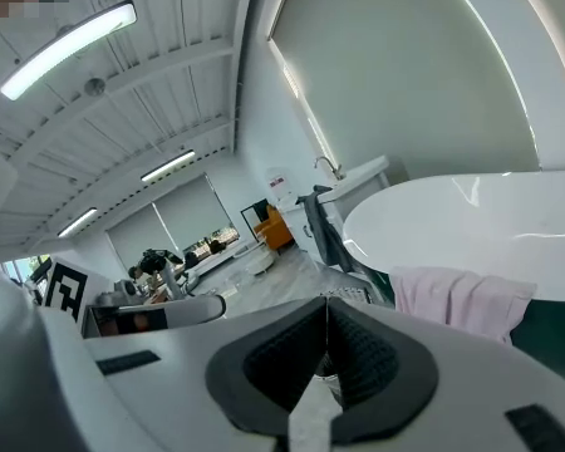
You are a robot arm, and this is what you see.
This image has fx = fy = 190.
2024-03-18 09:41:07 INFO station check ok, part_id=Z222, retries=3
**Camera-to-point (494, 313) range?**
0.20 m

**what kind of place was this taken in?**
it looks like a large indoor room with white walls, big window blinds and a sink, maybe a lab or workshop.

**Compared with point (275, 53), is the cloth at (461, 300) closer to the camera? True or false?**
True

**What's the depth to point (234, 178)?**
5.19 m

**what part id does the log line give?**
the part id in the log line is Z222.

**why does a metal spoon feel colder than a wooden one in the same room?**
metal conducts heat away from your hand faster than wood does, so it feels colder even at the same temperature.

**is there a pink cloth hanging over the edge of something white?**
yes, on the right side

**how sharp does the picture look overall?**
it's a bit soft and grainy, with some blur on the parts closest to the camera.

